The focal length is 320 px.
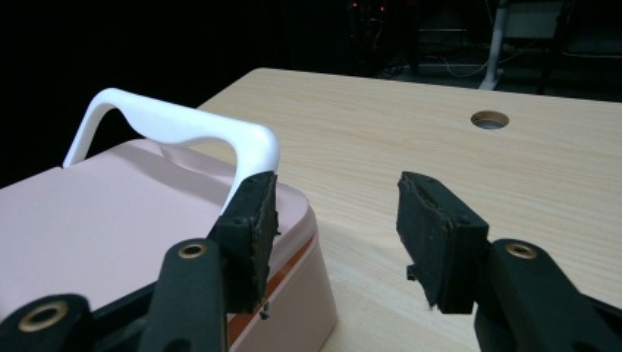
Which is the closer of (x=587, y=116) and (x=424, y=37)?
(x=587, y=116)

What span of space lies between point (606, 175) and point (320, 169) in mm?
330

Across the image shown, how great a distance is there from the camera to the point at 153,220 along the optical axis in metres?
0.213

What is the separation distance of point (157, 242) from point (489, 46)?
86.47 inches

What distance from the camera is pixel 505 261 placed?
6.2cm

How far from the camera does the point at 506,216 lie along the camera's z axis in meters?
0.337

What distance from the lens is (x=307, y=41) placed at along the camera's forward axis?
1698 millimetres

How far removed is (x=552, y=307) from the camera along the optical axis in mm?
51

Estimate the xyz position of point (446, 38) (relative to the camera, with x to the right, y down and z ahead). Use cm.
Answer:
(88.7, -89.0, 206.4)

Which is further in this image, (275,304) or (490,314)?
(275,304)

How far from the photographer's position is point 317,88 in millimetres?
641

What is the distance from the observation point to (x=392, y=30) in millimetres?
1934

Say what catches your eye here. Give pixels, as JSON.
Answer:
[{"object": "handle", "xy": [176, 125]}]

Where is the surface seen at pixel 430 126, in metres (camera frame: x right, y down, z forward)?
(0.180, -0.073, 0.477)

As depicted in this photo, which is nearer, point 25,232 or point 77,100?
point 25,232

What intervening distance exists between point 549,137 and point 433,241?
17.43 inches

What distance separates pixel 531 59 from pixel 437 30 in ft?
1.939

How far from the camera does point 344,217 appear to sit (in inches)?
14.95
